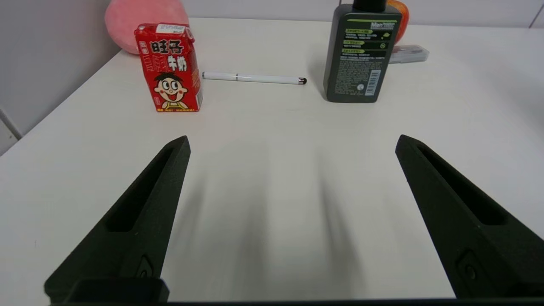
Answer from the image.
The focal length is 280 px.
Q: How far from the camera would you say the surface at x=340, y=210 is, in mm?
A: 215
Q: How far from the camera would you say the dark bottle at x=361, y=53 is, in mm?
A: 288
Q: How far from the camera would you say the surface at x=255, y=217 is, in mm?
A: 208
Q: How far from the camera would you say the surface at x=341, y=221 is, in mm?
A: 206
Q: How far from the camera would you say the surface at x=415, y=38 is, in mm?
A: 516
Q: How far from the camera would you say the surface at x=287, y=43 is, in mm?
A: 477
